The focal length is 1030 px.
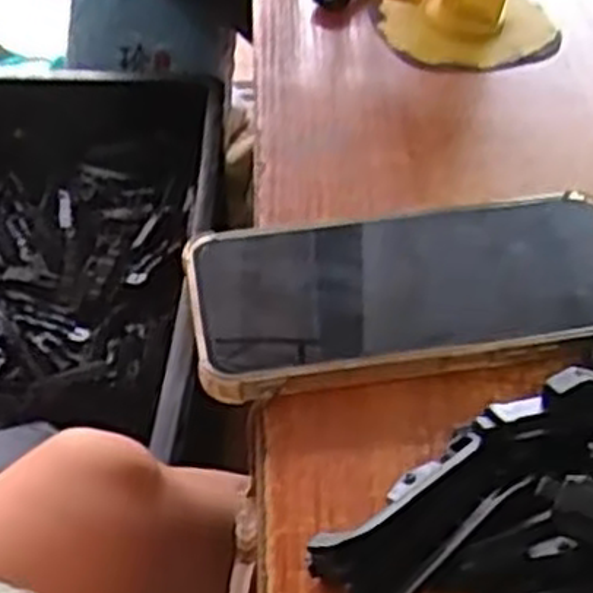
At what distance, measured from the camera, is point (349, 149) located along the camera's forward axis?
466mm

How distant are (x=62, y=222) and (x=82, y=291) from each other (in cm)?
10.4

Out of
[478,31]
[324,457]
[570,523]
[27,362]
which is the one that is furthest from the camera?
[27,362]

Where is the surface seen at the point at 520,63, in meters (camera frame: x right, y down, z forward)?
(0.112, -0.115, 0.525)

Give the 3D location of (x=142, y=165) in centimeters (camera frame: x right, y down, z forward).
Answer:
(-15.4, -13.0, 106.0)

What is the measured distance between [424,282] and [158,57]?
785 mm

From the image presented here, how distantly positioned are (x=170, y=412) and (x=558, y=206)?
1.306 ft

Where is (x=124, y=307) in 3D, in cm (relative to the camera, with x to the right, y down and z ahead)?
(-14.6, 1.0, 88.9)

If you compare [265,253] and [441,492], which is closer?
[441,492]

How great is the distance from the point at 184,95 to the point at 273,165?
57.7 cm

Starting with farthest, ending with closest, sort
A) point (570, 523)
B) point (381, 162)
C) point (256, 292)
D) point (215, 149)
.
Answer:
point (215, 149) → point (381, 162) → point (256, 292) → point (570, 523)

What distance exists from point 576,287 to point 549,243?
2.4 cm

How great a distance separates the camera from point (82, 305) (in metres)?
0.90

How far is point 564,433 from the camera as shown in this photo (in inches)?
12.37

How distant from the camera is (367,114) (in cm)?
49.1

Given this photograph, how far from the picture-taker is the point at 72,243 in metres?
0.95

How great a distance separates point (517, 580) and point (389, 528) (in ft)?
0.13

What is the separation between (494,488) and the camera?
0.30 metres

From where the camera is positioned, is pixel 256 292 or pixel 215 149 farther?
pixel 215 149

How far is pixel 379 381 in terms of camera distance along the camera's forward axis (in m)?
0.36

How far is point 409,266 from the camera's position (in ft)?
1.28

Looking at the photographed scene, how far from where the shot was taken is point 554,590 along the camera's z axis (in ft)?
0.92

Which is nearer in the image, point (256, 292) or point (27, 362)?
point (256, 292)
